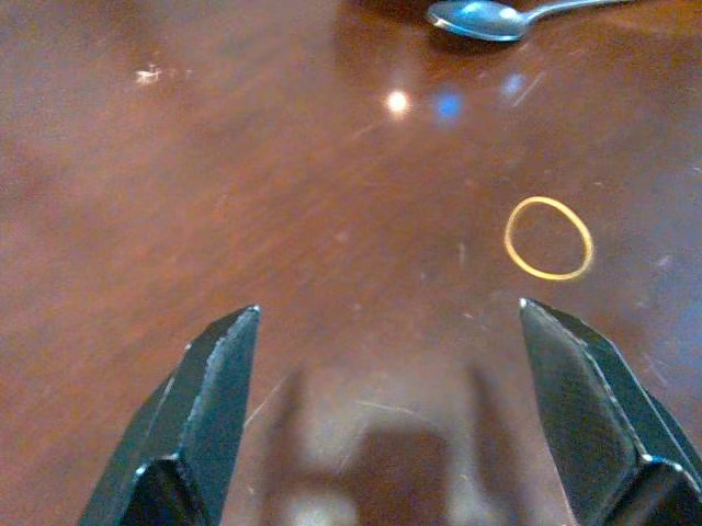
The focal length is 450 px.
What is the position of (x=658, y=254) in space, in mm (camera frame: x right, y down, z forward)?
(121, -3, 178)

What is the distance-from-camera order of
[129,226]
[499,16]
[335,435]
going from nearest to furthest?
[335,435] < [129,226] < [499,16]

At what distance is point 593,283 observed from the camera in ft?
0.570

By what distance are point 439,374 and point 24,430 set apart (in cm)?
14.7

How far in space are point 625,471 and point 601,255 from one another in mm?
131

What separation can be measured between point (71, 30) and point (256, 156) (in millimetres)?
175

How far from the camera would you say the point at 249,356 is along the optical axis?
0.101 m

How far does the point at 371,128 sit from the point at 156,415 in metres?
0.176

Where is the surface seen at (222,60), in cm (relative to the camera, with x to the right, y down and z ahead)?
(-7.5, -11.4, 25.4)

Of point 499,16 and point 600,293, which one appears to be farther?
point 499,16

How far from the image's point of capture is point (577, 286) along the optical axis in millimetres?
174

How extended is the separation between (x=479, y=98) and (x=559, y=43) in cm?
6.5

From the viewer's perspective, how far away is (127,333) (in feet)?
0.571

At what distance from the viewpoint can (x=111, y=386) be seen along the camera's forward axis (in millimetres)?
164

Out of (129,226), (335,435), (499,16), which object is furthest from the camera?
(499,16)

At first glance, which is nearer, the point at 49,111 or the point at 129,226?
the point at 129,226

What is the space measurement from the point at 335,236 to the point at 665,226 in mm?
136

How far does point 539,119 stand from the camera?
219 mm

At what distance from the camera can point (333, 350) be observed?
165 mm

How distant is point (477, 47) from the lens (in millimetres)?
247

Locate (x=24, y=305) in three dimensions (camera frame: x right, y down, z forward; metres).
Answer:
(-0.135, 0.018, 0.182)

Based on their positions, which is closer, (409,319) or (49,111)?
(409,319)

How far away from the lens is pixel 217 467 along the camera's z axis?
7.7 cm
